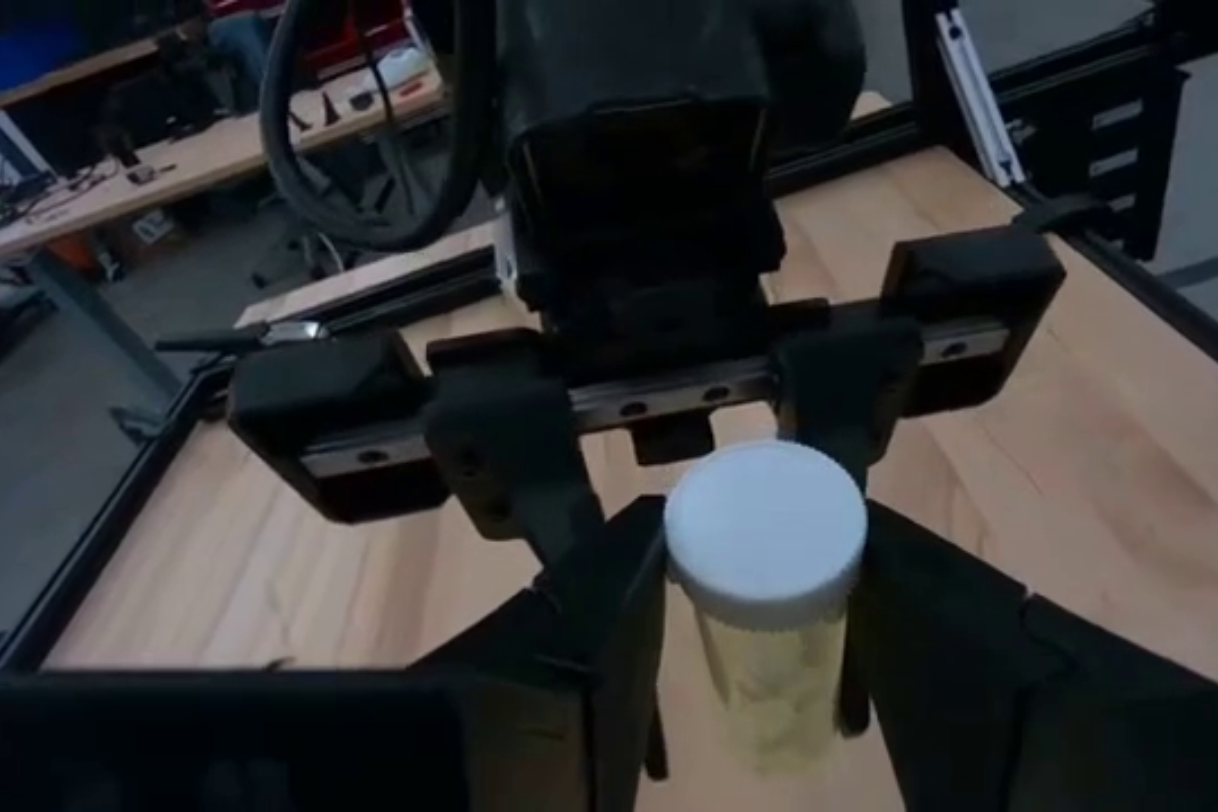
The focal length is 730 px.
The width across the white cap works out to 2.5cm.
The white cap has a depth from the camera of 9.6cm.
